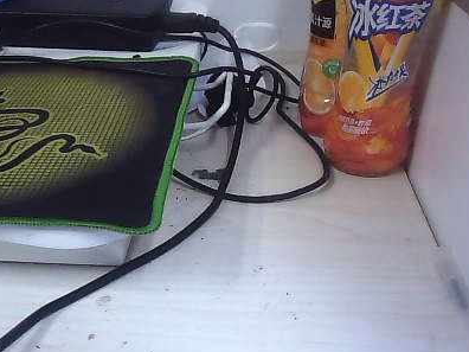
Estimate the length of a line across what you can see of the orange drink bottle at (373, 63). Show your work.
Actual size ≈ 6.4 cm
Edges: (342, 60), (428, 71)
Size in pixels = √((428 − 342)² + (71 − 60)²) = 87 px
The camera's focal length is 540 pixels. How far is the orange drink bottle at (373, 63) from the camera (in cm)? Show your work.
Distance = focal length × actual size ÷ size in pixels = 540 × 6.4 ÷ 87 = 39.7 cm
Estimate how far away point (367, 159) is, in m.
0.426
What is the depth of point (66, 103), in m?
0.396
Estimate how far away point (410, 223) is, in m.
0.381
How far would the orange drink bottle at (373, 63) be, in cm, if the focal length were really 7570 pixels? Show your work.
Distance = focal length × actual size ÷ size in pixels = 7570 × 6.4 ÷ 87 = 556.9 cm
